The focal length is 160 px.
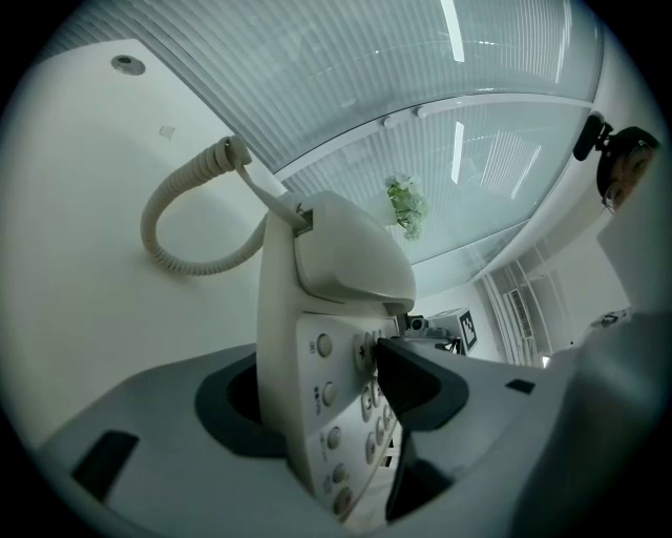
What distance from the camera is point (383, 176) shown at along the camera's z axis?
0.458 meters

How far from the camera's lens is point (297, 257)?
0.194 feet

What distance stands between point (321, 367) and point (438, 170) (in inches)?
25.98

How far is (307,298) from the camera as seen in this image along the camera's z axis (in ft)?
0.196

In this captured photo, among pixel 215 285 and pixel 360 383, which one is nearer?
pixel 360 383

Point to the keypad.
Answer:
(365, 405)

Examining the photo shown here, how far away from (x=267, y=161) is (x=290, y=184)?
0.099 metres

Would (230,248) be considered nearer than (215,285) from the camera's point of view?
No

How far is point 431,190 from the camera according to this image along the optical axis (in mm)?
535

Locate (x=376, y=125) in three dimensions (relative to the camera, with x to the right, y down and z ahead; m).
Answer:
(0.091, -0.334, 0.291)

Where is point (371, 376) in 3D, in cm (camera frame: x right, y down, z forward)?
(2.1, 6.9, 8.8)

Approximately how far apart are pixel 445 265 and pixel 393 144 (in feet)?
4.374

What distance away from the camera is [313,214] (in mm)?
62

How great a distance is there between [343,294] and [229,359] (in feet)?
0.189

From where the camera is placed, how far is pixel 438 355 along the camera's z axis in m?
0.060

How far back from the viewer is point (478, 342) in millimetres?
196

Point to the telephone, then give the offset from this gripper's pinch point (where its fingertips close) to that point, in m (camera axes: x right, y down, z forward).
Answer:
(316, 348), offset (-0.016, -0.022, -0.053)

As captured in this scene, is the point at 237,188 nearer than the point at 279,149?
Yes

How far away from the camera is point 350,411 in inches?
2.50
